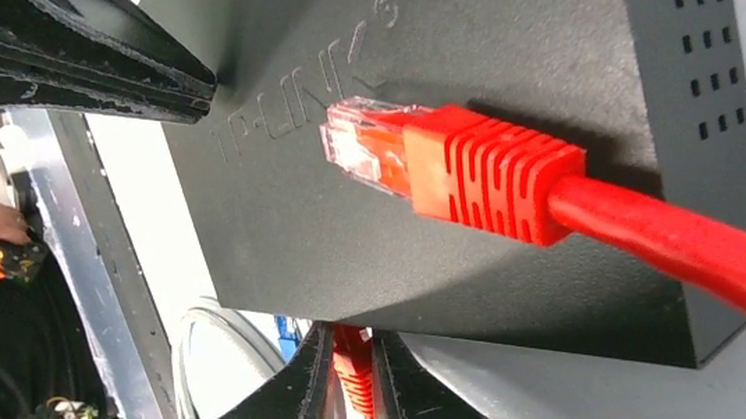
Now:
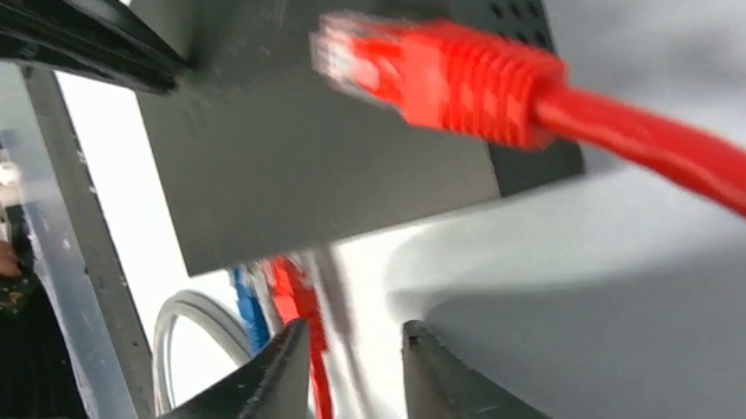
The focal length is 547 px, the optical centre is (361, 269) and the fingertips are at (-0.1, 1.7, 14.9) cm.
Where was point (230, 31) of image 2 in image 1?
[277, 54]
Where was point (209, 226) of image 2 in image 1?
[246, 265]
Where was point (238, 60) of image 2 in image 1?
[287, 90]
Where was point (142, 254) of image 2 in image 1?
[161, 249]
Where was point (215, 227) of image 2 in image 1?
[252, 266]
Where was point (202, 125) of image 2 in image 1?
[237, 153]
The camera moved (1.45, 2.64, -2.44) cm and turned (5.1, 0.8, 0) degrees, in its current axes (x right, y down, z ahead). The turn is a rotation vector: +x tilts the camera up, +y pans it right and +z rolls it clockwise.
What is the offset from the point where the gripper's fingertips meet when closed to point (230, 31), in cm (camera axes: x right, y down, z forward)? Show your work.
Same point in image 1: (277, 54)
Lens distortion: small
Corrected for the turn = (277, 54) rotated by (-5.1, -0.8, 0) degrees = (272, 108)
Shift in y = 108 − 31 = 77 px
Pixels from centre = 108 − 269 = -161 px
Depth = (focal length × move down − pixels from centre × move ahead) ÷ shift = (547 × 2.64 − (-161) × (-2.44)) ÷ 77 = (1444.08 − 392.84) ÷ 77 = 1051.24 ÷ 77 = 13.7 cm
Right of the camera = (x − centre x) × depth ÷ focal length = (230 − 361) × 13.7 ÷ 547 = -3.3 cm
Down from the camera = (y − centre y) × depth ÷ focal length = (31 − 269) × 13.7 ÷ 547 = -6.0 cm
From the fingertips = (right, down, depth) − fingertips = (-3.3, -6.0, 13.7) − (-0.1, 1.7, 14.9) = (-3.2, -7.7, -1.2) cm
Would closing now pinch that exact spot? no
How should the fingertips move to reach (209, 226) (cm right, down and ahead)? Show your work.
Same point in image 1: (246, 265)
Lens distortion: small
Corrected for the turn = (246, 265) rotated by (-5.1, -0.8, 0) degrees = (238, 314)
Shift in y = 314 − 226 = 88 px
Pixels from centre = 314 − 269 = 45 px
Depth = (focal length × move down − pixels from centre × move ahead) ÷ shift = (547 × 2.64 − 45 × (-2.44)) ÷ 88 = (1444.08 − (-109.8)) ÷ 88 = 1553.88 ÷ 88 = 17.7 cm
Right of the camera = (x − centre x) × depth ÷ focal length = (209 − 361) × 17.7 ÷ 547 = -4.9 cm
Down from the camera = (y − centre y) × depth ÷ focal length = (226 − 269) × 17.7 ÷ 547 = -1.4 cm
From the fingertips = (right, down, depth) − fingertips = (-4.9, -1.4, 17.7) − (-0.1, 1.7, 14.9) = (-4.8, -3.1, 2.8) cm
Would closing now pinch that exact spot? no
